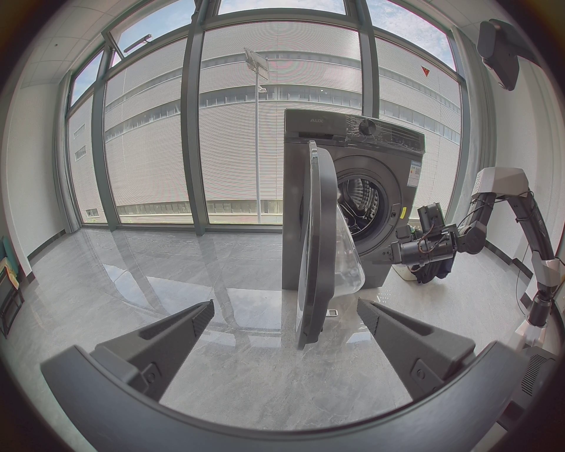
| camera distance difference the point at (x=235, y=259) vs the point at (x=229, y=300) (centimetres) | 33.3 |
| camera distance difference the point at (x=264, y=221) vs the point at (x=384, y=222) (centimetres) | 84.2 |
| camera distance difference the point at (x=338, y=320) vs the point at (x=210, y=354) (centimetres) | 16.3 |
